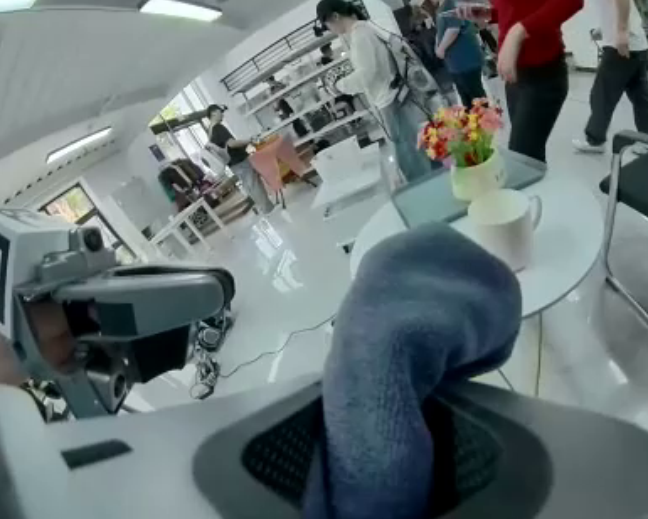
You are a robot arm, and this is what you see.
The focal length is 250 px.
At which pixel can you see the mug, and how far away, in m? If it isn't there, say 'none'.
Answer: (504, 226), 0.25 m
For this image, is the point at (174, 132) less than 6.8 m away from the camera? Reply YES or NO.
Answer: YES
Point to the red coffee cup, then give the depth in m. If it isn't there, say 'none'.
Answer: none
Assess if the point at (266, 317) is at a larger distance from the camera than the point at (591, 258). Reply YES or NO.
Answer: YES
